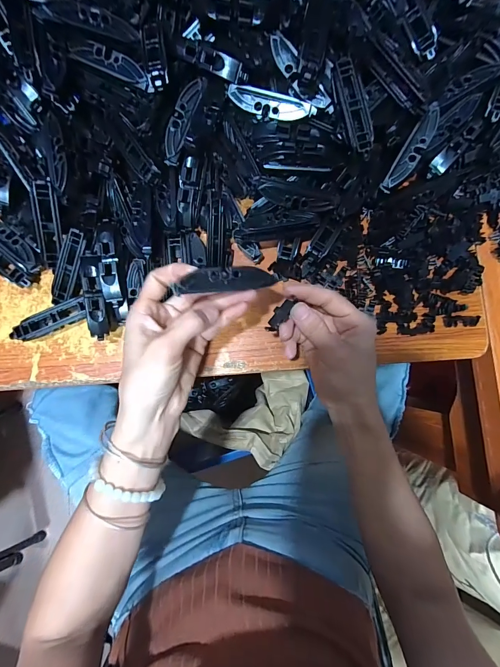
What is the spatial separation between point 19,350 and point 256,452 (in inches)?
14.38

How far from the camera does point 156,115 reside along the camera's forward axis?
280 mm

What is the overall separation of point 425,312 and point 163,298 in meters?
0.26

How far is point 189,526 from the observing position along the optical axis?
39.5 centimetres

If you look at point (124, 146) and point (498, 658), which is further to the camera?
point (498, 658)

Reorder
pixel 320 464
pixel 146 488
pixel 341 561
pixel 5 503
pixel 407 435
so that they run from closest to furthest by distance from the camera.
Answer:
pixel 146 488
pixel 341 561
pixel 320 464
pixel 407 435
pixel 5 503

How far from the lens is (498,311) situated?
32.4 cm

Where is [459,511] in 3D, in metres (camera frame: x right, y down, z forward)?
(0.336, 0.285, 0.499)

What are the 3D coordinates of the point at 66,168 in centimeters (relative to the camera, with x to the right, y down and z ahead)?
(-15.9, -14.3, 27.0)

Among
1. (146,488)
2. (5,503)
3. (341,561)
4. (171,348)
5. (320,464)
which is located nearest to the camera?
(171,348)

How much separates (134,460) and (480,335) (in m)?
0.35

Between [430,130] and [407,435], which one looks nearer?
[430,130]

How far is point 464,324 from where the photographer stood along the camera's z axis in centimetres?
31.8

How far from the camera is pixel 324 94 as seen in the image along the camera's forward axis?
10.57 inches

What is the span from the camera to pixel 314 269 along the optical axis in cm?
31.3

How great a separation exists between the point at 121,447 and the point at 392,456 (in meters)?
0.23

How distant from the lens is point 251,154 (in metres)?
0.29

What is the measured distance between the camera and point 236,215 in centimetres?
31.2

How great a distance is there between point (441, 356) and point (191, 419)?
48.2 cm

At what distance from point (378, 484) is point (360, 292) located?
0.18 m

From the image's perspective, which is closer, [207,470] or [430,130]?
[430,130]

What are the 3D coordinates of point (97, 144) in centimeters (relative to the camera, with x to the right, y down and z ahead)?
(-14.6, -18.0, 29.7)

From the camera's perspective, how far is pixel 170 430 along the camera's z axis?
245 mm
